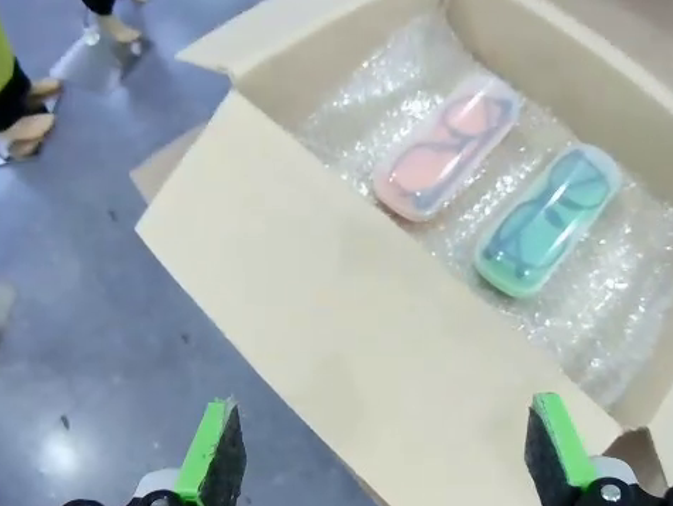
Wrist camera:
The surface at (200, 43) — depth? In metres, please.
0.428 meters
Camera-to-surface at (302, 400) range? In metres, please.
0.313 meters
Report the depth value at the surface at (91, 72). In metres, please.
1.717 meters
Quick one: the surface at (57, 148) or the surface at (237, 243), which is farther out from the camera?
The surface at (57, 148)
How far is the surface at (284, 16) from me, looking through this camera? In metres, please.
0.420 meters
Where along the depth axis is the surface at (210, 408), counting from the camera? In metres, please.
0.133 meters
